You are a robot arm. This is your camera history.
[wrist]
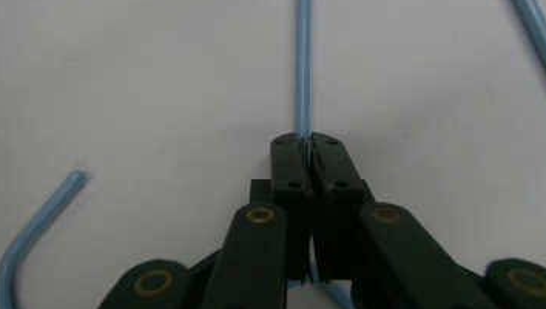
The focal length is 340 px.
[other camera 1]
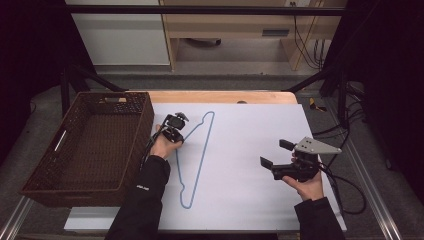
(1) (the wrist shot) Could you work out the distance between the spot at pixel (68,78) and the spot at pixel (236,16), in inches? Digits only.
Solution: 2.4
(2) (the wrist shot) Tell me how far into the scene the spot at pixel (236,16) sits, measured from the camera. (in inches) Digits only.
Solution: 4.4
